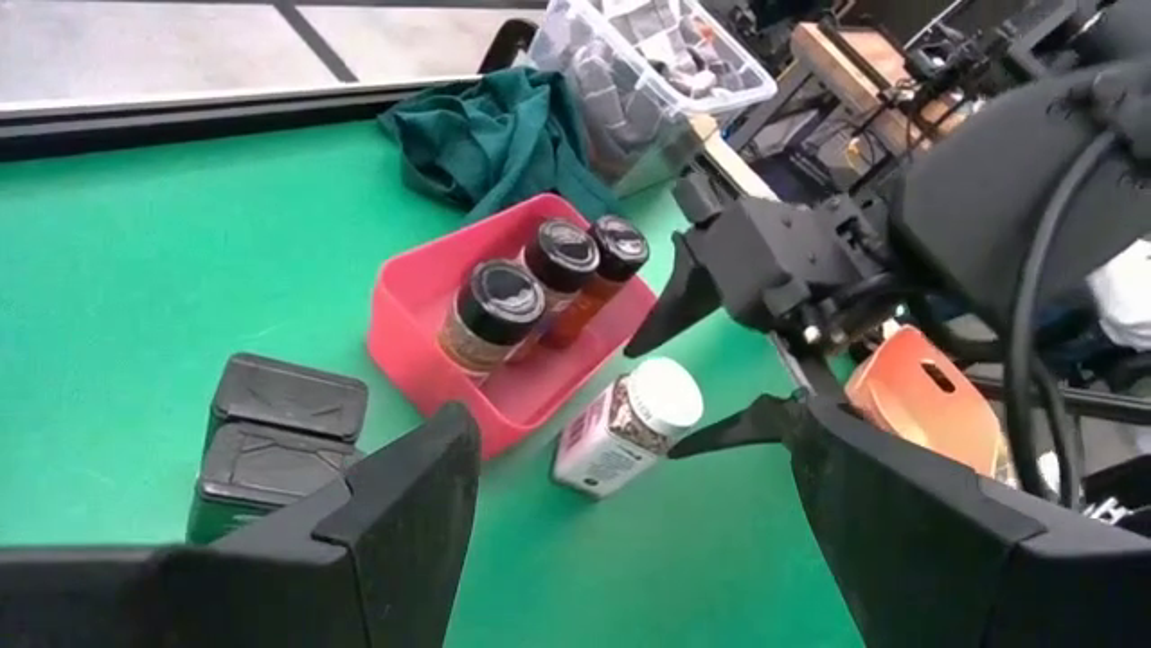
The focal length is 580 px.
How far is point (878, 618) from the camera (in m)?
0.080
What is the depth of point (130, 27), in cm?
153.2
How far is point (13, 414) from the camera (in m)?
0.259
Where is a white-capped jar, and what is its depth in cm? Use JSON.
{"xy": [644, 411], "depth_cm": 31.5}
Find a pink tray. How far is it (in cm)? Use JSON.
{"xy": [529, 387], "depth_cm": 41.8}
